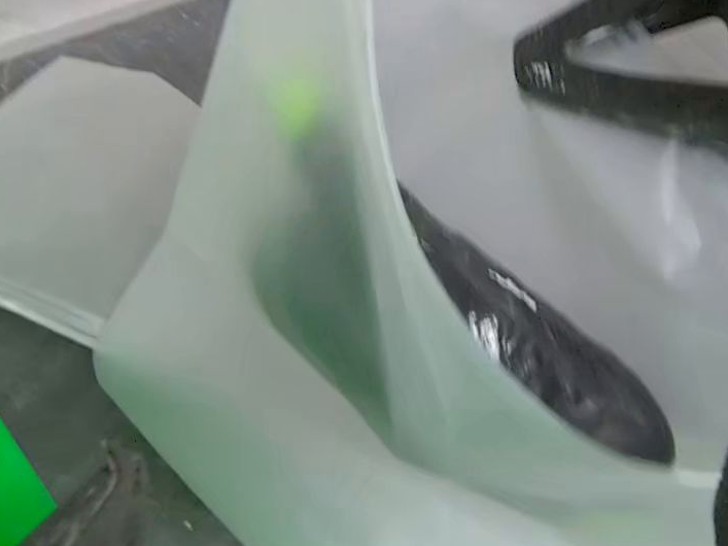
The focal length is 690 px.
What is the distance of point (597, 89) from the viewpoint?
163 mm

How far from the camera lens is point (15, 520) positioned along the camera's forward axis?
228mm

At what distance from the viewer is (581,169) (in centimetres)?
17.4

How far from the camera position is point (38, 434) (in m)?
0.345
